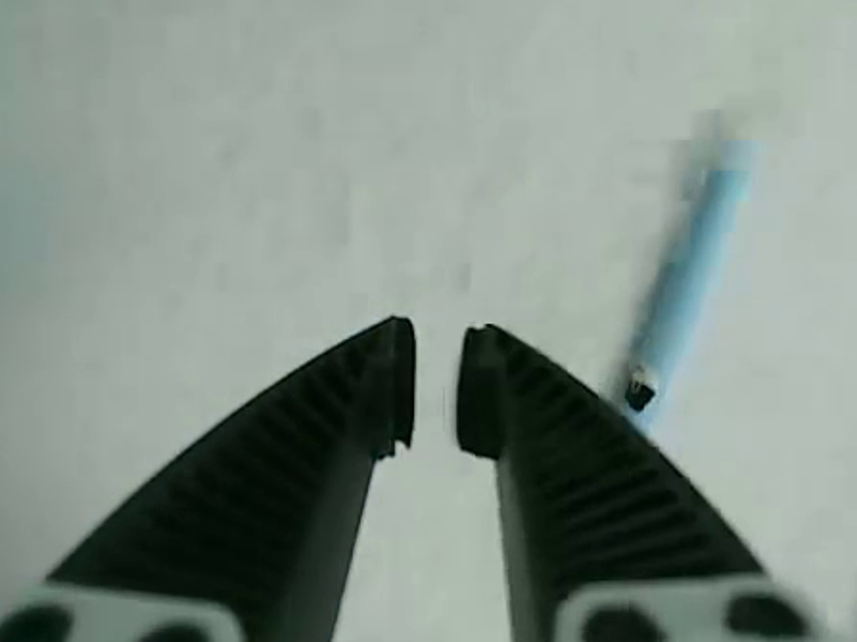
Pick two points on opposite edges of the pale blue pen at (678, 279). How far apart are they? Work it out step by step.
Physical span ≈ 1.5 cm
Edges: (660, 273), (707, 290)
Span in the image = √((707 - 660)² + (290 - 273)²) = 50 px
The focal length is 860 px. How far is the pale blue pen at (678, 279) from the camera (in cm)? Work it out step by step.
Depth = focal length × physical span / span in the image = 860 × 1.5 / 50 = 25.8 cm
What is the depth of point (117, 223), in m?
0.240
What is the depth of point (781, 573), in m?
0.283
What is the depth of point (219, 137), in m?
0.239
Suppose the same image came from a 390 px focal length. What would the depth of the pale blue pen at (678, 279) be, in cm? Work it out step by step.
Depth = focal length × physical span / span in the image = 390 × 1.5 / 50 = 11.7 cm
